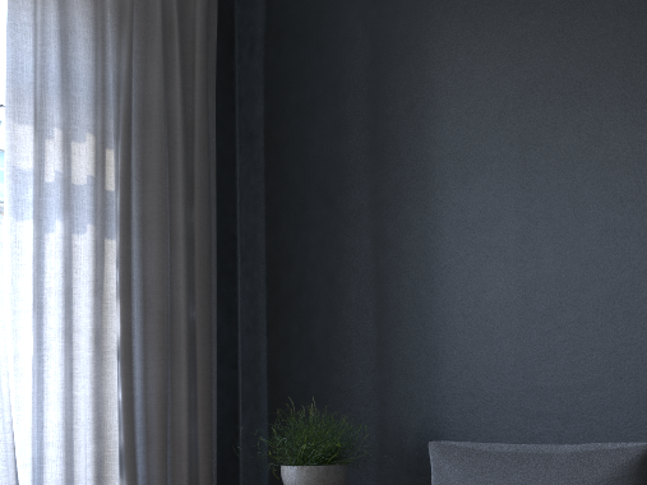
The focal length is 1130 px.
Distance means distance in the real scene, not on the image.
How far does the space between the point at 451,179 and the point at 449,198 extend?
69 millimetres

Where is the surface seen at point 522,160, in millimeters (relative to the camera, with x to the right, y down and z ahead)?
(679, -278, 3884)

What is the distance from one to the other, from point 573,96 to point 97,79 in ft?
6.03

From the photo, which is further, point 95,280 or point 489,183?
point 95,280

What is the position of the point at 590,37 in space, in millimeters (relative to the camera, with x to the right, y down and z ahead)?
(865, -660, 3729)

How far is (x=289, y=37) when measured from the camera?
4.91m

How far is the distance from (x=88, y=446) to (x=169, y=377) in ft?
1.44

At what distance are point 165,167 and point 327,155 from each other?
0.65 m

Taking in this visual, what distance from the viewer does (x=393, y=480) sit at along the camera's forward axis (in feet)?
13.7

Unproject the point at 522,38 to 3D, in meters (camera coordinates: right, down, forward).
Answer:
(0.68, -0.69, 3.94)

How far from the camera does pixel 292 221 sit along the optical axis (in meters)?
4.77

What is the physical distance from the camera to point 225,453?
4.84 m

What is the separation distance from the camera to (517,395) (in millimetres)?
3792

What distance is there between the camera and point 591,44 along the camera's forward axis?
3722 mm

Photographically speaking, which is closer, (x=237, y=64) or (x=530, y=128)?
(x=530, y=128)

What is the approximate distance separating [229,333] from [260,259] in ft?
1.17

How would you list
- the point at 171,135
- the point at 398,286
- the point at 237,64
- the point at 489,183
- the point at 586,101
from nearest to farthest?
1. the point at 586,101
2. the point at 489,183
3. the point at 398,286
4. the point at 171,135
5. the point at 237,64

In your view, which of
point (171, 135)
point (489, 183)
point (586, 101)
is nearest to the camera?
point (586, 101)

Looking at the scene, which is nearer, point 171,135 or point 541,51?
point 541,51

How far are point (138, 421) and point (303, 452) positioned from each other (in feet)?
2.86

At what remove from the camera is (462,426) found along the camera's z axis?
13.0 feet

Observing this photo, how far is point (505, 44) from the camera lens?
4.00 m

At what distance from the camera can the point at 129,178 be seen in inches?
175
